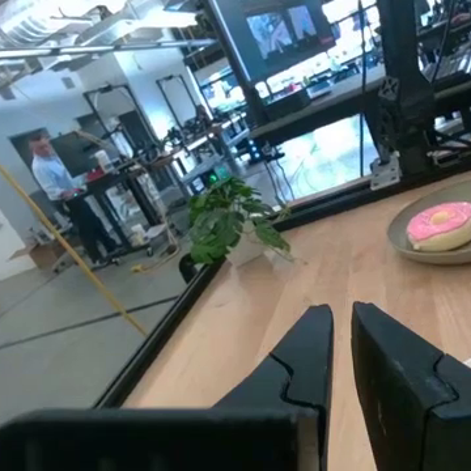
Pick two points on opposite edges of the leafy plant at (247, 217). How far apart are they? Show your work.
True size ≈ 16.4 cm
Opposite edges: (191, 222), (285, 215)
Size in pixels = √((285 - 191)² + (222 - 215)²) = 94 px
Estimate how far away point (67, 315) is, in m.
3.384
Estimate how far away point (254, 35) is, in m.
1.108
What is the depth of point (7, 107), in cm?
429.7
